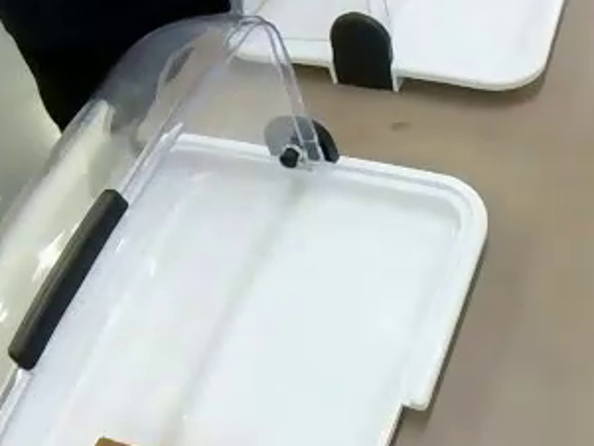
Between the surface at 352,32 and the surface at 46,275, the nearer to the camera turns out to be the surface at 46,275.
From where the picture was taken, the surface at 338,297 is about 50cm away.
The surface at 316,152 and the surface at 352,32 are 13cm apart.
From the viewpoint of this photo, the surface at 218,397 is 47cm away.
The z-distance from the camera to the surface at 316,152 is 53cm.
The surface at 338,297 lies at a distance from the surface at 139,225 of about 19cm.
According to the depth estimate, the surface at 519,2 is 65cm from the camera.
